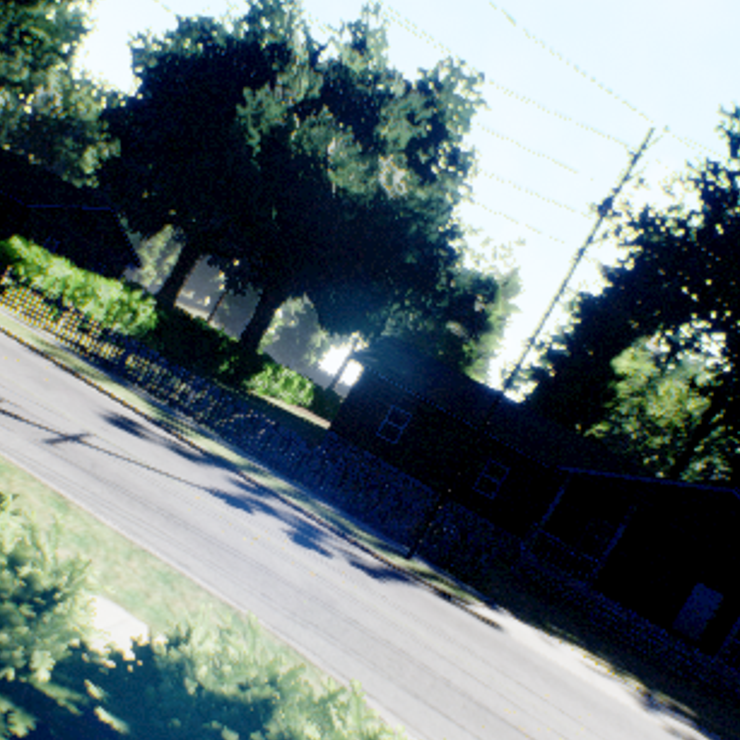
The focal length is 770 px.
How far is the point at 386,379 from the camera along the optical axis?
114 feet

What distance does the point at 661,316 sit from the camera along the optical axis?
172ft

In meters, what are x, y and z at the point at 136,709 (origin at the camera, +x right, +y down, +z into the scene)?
(-1.70, 2.47, 5.30)

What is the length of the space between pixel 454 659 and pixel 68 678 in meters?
8.75

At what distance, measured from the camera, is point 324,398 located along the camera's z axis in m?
66.2

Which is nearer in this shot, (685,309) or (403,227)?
(403,227)

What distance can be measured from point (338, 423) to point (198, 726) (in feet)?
101

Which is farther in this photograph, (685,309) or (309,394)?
(309,394)

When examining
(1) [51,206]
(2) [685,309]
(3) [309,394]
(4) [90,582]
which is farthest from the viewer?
(3) [309,394]

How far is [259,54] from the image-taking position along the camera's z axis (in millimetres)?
42777

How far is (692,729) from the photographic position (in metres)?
18.1

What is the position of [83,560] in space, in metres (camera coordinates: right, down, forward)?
(-2.27, 1.51, 5.83)

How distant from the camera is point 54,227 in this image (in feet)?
134

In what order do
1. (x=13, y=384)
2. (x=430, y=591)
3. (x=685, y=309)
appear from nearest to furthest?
(x=13, y=384) → (x=430, y=591) → (x=685, y=309)

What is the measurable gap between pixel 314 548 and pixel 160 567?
6.42 meters

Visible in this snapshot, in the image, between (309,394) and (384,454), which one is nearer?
(384,454)

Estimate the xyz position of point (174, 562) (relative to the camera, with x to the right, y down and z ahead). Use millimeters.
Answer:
(-2633, 2608, 9998)

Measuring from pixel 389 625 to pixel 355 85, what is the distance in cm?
4031

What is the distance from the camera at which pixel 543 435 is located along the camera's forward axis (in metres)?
36.5

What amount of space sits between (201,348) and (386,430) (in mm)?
12431

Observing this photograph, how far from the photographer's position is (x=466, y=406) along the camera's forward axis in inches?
1399

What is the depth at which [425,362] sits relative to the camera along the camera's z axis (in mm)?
39309

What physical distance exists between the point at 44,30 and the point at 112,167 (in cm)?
1150
